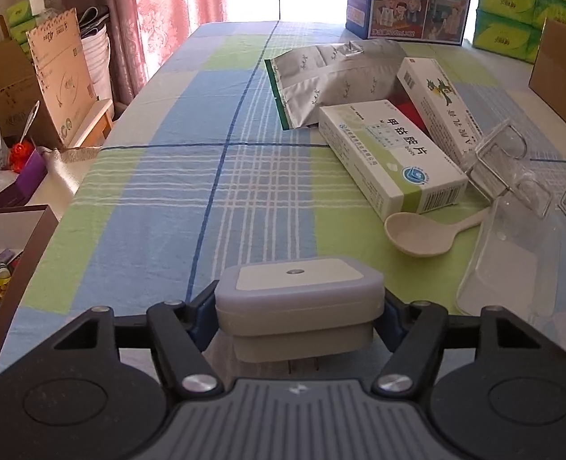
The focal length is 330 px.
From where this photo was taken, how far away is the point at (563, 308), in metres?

Estimated at 0.156 metres.

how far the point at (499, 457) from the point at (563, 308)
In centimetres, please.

The distance is about 19.2 centimetres.

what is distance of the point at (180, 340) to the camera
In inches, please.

The depth is 3.1 inches.

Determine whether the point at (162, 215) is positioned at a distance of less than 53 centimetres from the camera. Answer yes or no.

Yes.

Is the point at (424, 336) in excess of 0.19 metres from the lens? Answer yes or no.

No.

